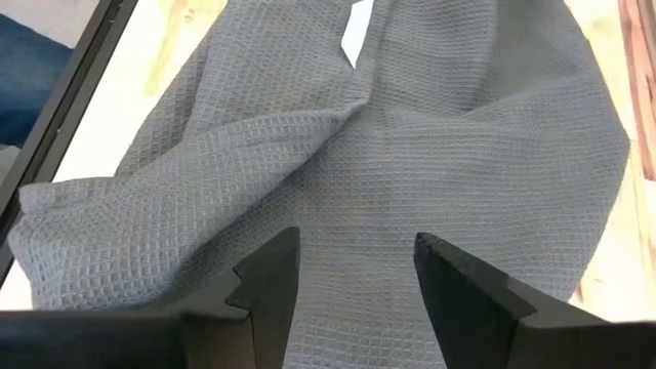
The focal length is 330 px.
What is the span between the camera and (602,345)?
0.140 ft

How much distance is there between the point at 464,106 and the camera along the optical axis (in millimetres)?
217

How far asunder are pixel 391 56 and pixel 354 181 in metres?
0.098

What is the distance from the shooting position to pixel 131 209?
12.8cm

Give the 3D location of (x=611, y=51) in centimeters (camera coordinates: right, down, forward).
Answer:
(22.8, -10.8, 26.4)

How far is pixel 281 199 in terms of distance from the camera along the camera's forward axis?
0.171 metres

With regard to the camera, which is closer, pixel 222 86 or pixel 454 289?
pixel 454 289

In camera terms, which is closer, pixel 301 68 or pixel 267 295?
pixel 267 295

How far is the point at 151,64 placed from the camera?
0.197 metres

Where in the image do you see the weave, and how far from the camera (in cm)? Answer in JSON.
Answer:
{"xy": [390, 154], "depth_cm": 18.3}

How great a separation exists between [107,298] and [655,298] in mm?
291

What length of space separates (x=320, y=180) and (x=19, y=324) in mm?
146

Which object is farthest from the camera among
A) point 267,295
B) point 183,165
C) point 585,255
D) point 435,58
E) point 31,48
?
point 31,48

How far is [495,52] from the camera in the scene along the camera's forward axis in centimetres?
23.5

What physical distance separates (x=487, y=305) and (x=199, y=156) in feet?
0.402

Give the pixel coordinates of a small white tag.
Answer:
[357, 25]

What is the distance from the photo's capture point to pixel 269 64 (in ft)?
0.582

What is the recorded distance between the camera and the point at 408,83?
0.213 m

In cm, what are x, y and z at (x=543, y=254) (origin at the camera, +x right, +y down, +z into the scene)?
(11.1, 3.5, 16.9)
